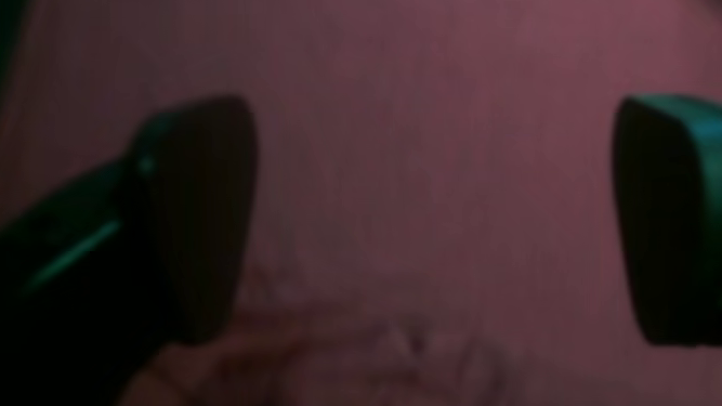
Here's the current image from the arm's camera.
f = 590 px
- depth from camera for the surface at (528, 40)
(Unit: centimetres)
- About 32.2 centimetres.
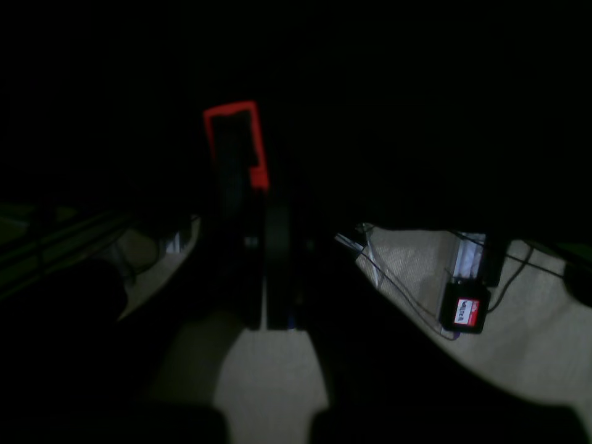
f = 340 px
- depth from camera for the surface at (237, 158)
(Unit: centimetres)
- About 16.0 centimetres.
